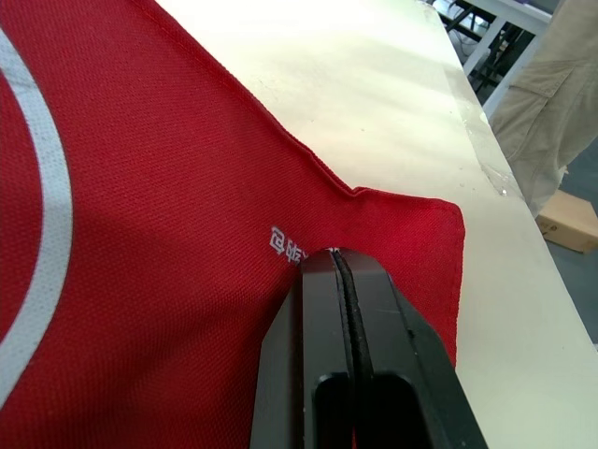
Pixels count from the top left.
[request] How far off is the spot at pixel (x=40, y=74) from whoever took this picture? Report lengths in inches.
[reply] Its depth is about 2.6 inches.
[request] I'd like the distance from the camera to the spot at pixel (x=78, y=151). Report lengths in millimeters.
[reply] It's roughly 64 millimeters from the lens.
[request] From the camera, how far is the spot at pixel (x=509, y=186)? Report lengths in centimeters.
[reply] Its depth is about 23.0 centimeters.
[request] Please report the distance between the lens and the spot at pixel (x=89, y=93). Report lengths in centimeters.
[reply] It's roughly 7.0 centimeters from the lens.
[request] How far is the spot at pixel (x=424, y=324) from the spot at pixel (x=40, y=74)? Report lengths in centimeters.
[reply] ~8.3 centimeters
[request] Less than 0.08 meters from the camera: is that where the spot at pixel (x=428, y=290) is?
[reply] no
